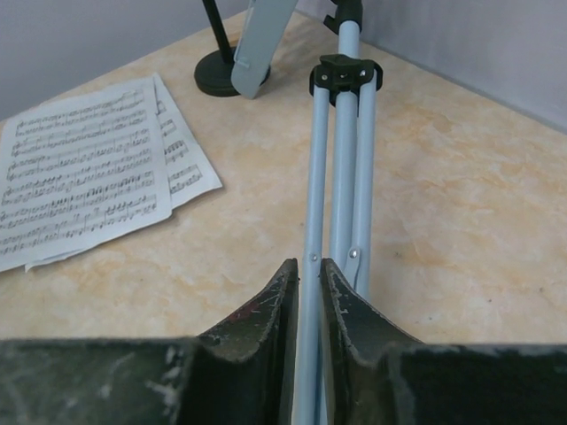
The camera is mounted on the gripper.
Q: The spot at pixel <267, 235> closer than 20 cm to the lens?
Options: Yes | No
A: No
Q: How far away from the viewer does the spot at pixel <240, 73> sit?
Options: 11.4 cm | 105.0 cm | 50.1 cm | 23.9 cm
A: 50.1 cm
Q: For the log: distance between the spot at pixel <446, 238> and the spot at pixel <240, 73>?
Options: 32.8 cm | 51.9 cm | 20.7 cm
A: 32.8 cm
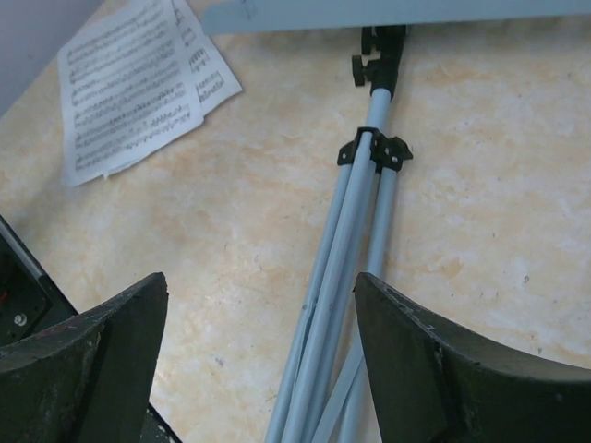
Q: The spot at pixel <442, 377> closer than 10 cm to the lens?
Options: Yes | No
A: Yes
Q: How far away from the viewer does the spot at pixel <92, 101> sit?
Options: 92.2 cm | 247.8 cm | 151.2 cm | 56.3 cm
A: 56.3 cm
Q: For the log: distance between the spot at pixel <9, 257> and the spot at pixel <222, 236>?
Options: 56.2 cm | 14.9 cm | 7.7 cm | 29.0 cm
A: 29.0 cm
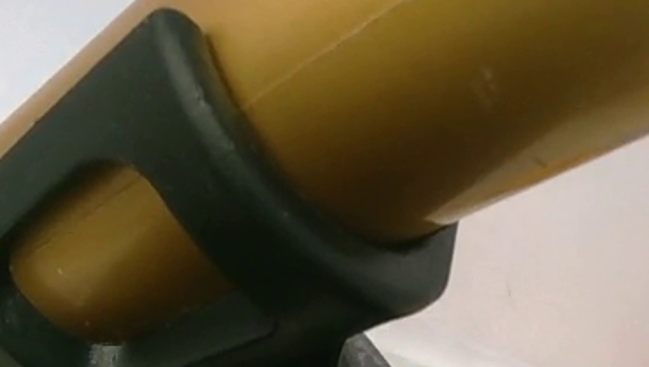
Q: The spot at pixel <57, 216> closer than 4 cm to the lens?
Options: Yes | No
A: No
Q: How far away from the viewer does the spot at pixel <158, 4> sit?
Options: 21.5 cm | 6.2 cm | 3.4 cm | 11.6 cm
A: 6.2 cm
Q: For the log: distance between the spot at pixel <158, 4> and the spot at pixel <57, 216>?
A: 2.1 cm
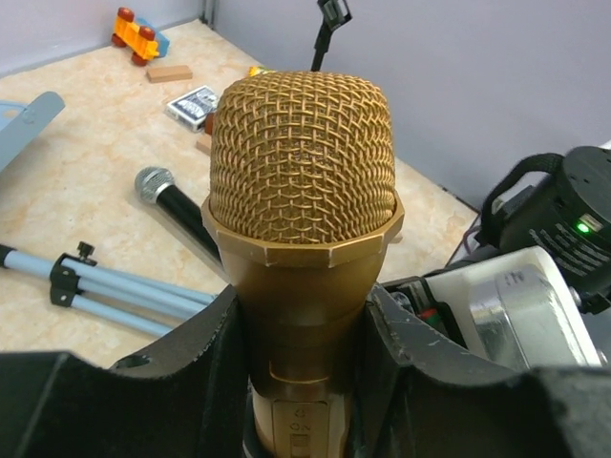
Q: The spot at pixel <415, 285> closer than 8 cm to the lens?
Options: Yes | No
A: No
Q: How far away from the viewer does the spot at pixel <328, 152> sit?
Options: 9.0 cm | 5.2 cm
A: 9.0 cm
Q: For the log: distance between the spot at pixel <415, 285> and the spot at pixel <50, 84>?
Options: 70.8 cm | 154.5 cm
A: 70.8 cm
